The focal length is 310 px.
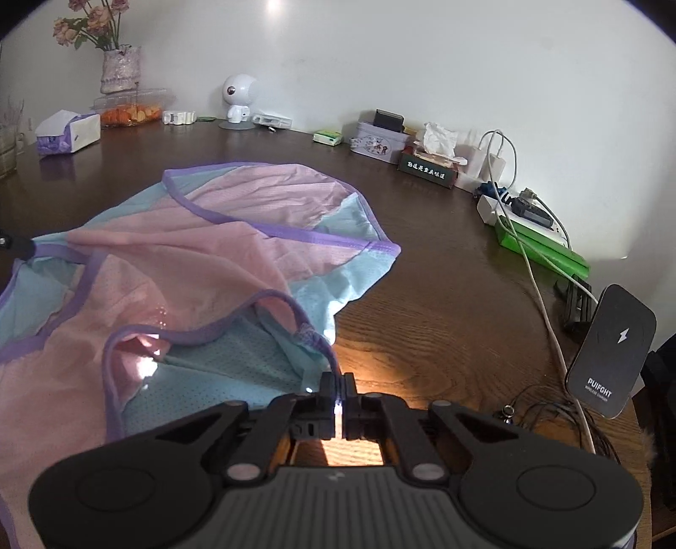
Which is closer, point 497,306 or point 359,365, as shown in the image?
point 359,365

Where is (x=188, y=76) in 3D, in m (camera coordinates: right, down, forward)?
(-0.403, -0.620, 0.609)

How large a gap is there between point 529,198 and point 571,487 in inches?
24.16

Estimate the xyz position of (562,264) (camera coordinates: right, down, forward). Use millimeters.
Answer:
(312, -58, 351)

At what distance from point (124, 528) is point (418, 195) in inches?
19.49

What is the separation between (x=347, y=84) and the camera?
1.875 ft

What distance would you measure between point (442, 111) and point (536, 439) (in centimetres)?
69.3

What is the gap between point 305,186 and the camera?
1.197 feet

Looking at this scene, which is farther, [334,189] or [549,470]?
[334,189]

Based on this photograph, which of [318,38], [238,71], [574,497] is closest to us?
[574,497]

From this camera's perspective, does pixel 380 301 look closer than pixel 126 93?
Yes

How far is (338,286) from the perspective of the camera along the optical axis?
23.4cm

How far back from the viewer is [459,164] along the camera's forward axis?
0.507 meters

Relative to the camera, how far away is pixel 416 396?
182mm

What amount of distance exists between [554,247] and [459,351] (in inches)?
11.40

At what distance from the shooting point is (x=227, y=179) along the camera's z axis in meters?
0.345

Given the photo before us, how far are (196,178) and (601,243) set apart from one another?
2.956ft

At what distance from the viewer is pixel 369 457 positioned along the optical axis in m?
0.147

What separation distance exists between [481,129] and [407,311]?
0.561 meters

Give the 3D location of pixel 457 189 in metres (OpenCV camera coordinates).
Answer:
(0.227, -0.220, 0.536)

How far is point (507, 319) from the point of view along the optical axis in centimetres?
26.0

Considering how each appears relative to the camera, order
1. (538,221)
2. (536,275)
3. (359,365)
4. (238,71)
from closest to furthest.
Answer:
(359,365) → (536,275) → (538,221) → (238,71)

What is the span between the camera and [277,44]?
21.08 inches
